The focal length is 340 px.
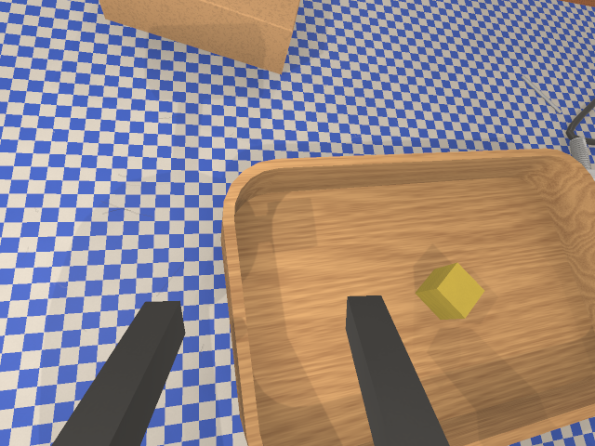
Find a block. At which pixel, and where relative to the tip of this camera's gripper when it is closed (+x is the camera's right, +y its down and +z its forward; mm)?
(450, 292), offset (109, 8, 79)

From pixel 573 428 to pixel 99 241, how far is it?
33.6 centimetres

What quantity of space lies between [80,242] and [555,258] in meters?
0.342

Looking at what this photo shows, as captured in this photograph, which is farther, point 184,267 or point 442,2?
point 442,2

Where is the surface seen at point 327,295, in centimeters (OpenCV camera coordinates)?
(2.0, 4.7, 22.0)

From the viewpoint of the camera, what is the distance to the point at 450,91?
1.007ft

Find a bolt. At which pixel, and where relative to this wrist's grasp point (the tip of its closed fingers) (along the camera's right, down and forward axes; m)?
[581, 153], offset (0.263, -0.097, 0.166)

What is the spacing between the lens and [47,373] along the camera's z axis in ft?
0.577

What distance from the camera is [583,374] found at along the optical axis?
0.809 ft

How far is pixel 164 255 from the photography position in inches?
8.15

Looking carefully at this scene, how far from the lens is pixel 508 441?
180 millimetres

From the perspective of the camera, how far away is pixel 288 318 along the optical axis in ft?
0.689

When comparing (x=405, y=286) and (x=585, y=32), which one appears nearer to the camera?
(x=405, y=286)

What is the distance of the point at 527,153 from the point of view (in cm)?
24.8

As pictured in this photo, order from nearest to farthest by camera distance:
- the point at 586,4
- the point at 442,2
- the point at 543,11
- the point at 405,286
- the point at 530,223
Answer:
the point at 405,286 < the point at 530,223 < the point at 442,2 < the point at 543,11 < the point at 586,4

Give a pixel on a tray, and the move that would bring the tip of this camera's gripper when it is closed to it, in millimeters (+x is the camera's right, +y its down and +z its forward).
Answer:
[390, 252], offset (78, -15, 106)

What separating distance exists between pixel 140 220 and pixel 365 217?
0.491 ft

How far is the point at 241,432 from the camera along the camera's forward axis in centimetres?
18.8

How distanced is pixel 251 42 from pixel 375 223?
0.157m

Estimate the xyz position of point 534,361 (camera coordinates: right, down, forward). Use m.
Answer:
(0.167, 0.098, 0.240)
